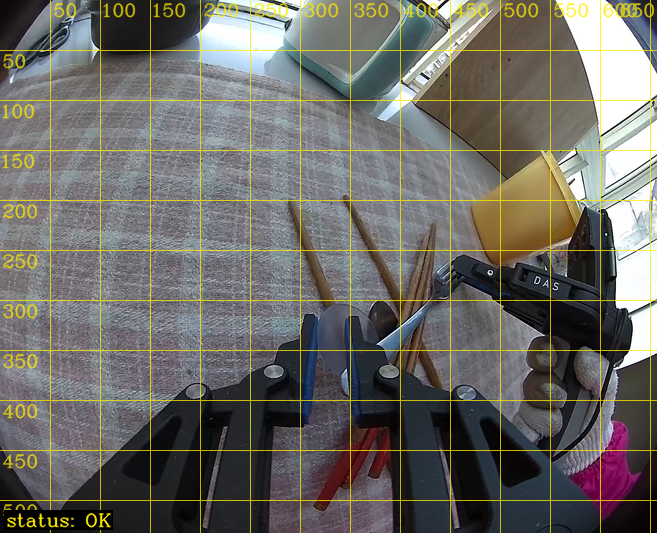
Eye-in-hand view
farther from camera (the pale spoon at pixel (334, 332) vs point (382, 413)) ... the pale spoon at pixel (334, 332)
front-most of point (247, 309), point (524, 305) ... point (247, 309)
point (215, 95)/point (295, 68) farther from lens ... point (295, 68)
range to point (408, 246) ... 20 cm
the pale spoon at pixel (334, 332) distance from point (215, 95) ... 20 cm
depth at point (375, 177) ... 21 cm
